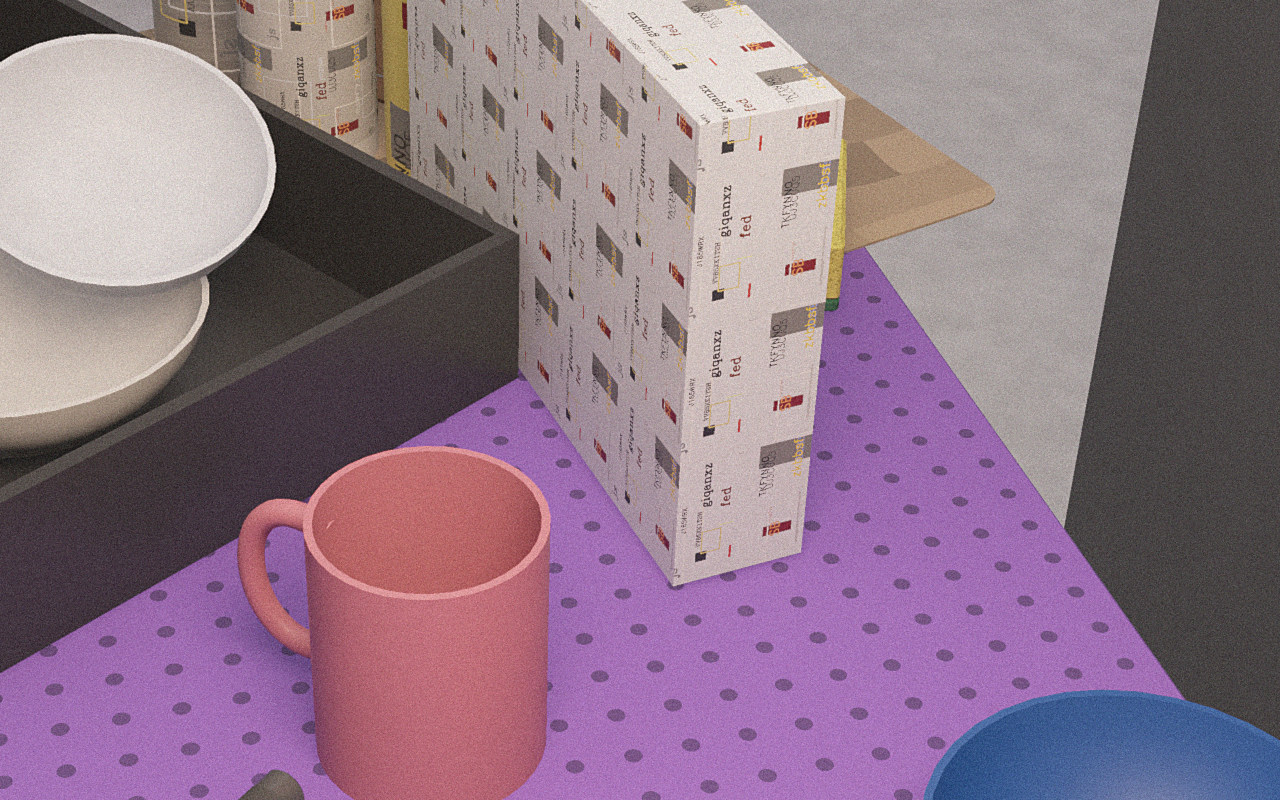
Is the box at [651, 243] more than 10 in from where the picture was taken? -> Yes
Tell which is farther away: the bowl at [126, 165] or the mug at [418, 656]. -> The bowl
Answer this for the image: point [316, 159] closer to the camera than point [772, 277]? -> No
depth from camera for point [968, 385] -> ~105.1 in
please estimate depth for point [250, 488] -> ~37.1 in
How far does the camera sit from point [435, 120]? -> ~42.8 in
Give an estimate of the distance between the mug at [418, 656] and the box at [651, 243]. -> ~7.4 in
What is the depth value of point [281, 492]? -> ~37.7 in
